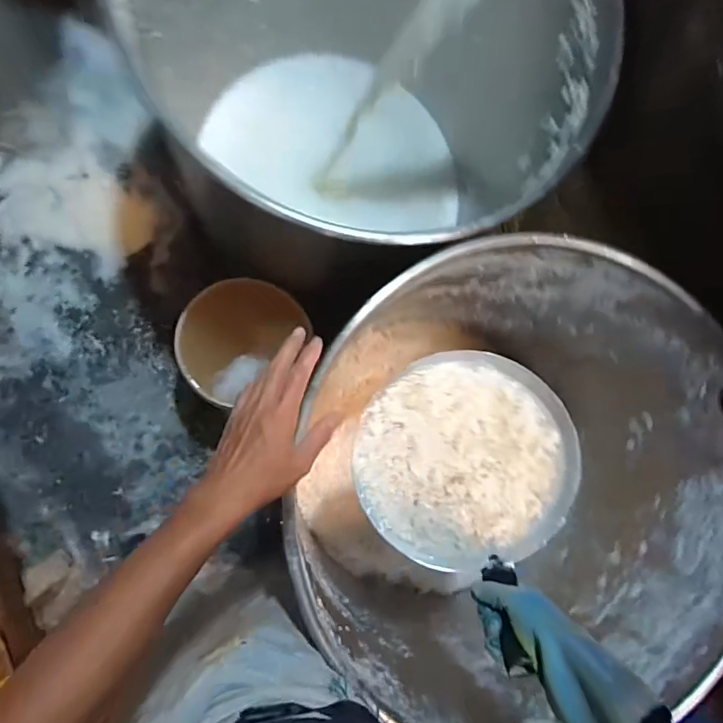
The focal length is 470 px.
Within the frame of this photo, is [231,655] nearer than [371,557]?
Yes

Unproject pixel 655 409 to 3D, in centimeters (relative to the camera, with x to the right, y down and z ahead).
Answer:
(61.2, 10.3, 98.4)

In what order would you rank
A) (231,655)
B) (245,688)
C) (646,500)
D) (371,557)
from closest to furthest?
(245,688), (231,655), (646,500), (371,557)

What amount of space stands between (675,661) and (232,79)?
5.084ft

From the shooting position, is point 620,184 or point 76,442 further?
point 76,442

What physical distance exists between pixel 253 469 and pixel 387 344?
91.5 centimetres

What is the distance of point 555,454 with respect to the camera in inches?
26.33

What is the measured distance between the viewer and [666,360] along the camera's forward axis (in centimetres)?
88.9

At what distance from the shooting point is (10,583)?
823mm

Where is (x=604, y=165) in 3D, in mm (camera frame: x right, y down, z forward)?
(562, -451, 1127)

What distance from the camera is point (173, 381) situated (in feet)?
4.535

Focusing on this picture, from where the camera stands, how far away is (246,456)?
448mm

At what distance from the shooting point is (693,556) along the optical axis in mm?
872

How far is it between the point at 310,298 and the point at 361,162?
44.1cm

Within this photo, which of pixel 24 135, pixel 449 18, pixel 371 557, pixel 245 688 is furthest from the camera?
pixel 24 135

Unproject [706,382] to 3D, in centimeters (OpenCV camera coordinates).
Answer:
(60.0, 3.9, 82.6)

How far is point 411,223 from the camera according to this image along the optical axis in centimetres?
149.2

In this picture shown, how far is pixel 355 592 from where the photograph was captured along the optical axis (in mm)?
1211

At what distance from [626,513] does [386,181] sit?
1.084m

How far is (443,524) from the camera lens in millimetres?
684

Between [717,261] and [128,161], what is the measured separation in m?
1.504

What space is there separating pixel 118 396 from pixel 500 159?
4.007 feet

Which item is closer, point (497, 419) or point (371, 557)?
point (497, 419)
